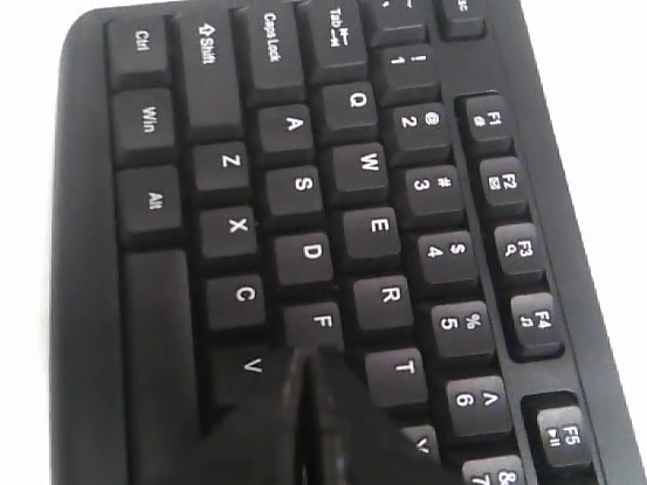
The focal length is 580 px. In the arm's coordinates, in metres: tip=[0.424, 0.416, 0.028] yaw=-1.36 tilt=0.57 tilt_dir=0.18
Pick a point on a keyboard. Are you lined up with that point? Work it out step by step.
Keyboard: at (311, 172)
Going straight down, the gripper lands at: (300, 412)
Gap right in the image ~ 0.002 m
Gap up in the image ~ 0.064 m
Image right, in the arm's axes = (cos(yaw), sin(yaw)) = (cos(-1.36), sin(-1.36)) = (0.209, -0.978)
Image up, in the arm's axes = (-sin(yaw), cos(yaw)) = (0.978, 0.209)
Move = gap right * image right + gap up * image up = 0.002 * (0.209, -0.978) + 0.064 * (0.978, 0.209) = (0.063, 0.011) m
Goal = tip + move = (0.424, 0.416) + (0.063, 0.011) = (0.487, 0.427) m
Length of the move = sqrt(0.063**2 + 0.011**2) = 0.064 m
Lined up (within 0.02 m)? 0.064 >= 0.02, so no
